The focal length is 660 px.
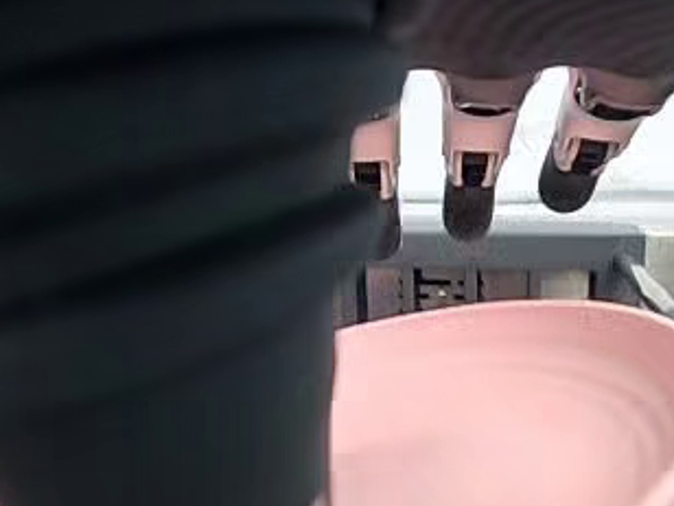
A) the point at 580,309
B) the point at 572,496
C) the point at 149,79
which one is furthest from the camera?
the point at 580,309

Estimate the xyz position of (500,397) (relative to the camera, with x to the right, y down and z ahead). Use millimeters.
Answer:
(58, 51, 229)

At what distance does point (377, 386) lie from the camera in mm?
250

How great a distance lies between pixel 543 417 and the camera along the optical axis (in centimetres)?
21.1

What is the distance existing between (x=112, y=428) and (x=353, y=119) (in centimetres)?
3.3

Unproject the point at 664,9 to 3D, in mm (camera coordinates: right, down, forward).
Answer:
(43, -32, 83)

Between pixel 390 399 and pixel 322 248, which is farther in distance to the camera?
pixel 390 399

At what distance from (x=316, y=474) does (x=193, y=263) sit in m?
0.030

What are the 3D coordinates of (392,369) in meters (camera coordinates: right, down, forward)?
(0.022, 0.045, 0.253)

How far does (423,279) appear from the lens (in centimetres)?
32.2

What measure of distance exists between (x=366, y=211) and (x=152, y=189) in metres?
0.021

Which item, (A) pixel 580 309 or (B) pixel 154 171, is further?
(A) pixel 580 309

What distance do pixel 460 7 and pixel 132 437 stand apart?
62 mm

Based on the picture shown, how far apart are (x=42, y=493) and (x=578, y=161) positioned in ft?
0.387

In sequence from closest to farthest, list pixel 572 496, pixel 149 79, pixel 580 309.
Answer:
pixel 149 79 → pixel 572 496 → pixel 580 309

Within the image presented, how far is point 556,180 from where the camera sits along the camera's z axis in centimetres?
14.8

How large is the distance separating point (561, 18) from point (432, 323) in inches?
7.32

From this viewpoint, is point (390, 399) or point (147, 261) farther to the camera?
point (390, 399)

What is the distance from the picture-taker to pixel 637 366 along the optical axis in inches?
7.49

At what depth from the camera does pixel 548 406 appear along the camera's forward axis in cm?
21.4

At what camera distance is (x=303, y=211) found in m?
0.059

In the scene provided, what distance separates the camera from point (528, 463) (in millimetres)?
195

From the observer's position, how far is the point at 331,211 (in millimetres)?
61
